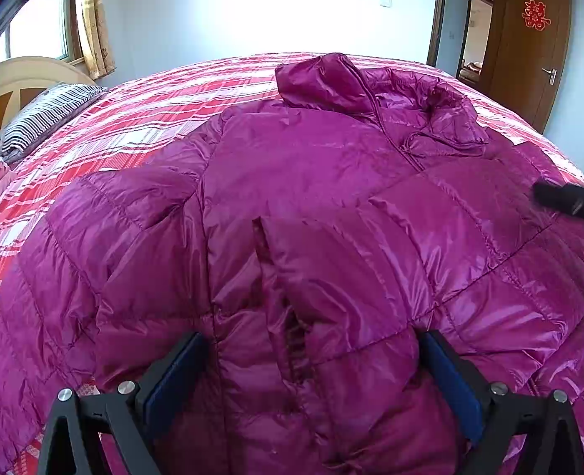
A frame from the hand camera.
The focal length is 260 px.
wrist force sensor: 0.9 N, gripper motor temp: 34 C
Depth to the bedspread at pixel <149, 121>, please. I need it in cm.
32.4cm.

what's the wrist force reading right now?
0.9 N

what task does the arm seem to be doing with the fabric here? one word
Folding

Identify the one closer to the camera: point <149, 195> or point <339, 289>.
Point <339, 289>.

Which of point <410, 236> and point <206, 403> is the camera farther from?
Point <410, 236>.

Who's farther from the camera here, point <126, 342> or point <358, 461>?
Point <126, 342>.

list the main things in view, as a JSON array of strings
["purple quilted garment", "striped bedspread", "pillow", "curtain", "wooden furniture", "dark gripper fingers"]

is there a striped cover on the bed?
Yes, the bed has a striped cover.

